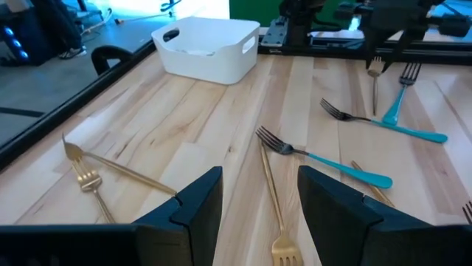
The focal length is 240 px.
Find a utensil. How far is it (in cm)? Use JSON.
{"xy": [380, 181], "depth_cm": 27.4}
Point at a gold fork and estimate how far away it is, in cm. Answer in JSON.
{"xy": [374, 71], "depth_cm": 42.0}
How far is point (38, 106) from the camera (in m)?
2.04
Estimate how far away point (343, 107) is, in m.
0.40
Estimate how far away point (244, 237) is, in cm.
24.3
